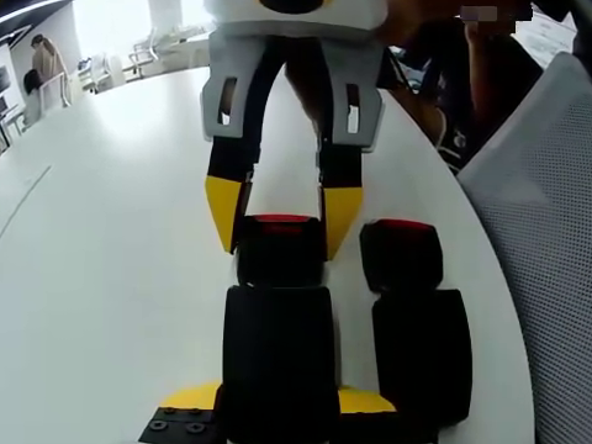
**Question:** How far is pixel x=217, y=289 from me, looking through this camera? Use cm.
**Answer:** Around 14.7 cm

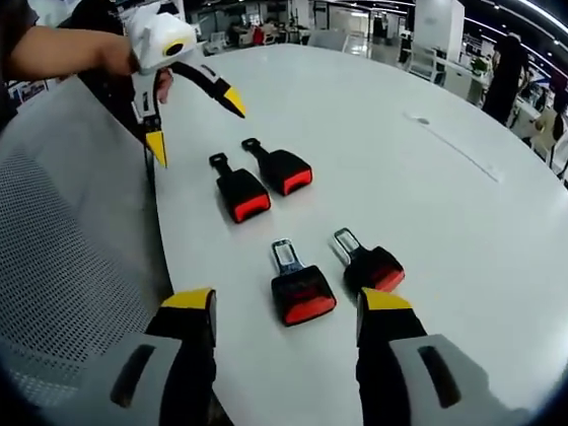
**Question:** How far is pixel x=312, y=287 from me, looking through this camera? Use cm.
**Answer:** Around 18.2 cm

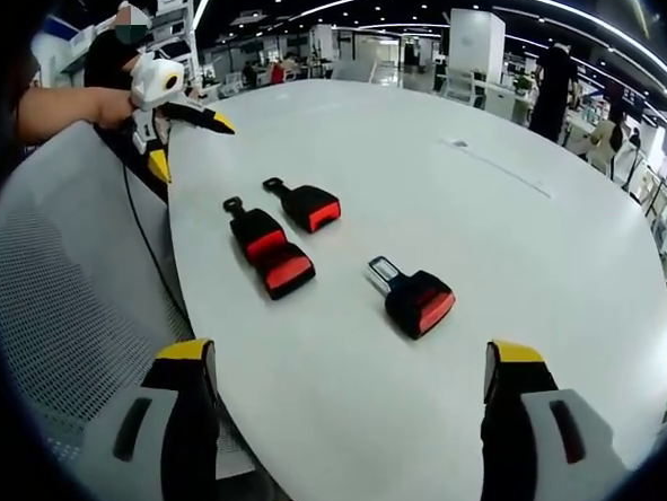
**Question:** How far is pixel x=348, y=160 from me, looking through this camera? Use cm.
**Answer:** Around 42.6 cm

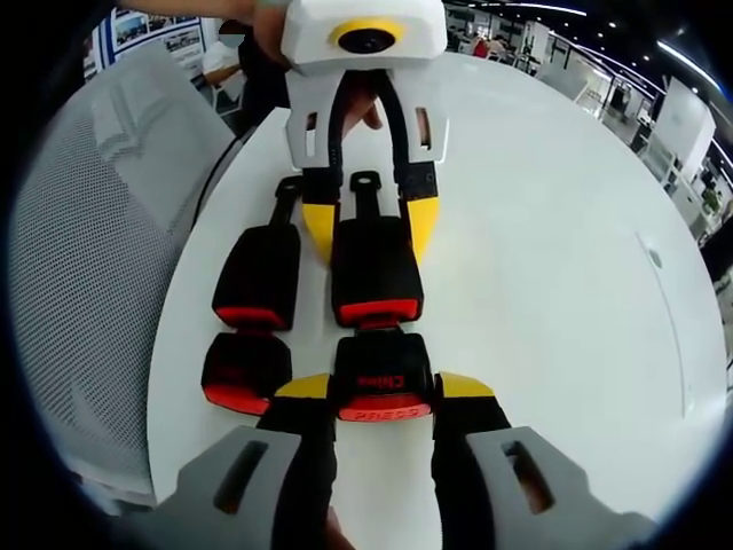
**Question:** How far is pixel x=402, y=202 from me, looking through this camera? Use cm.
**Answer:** Around 14.2 cm

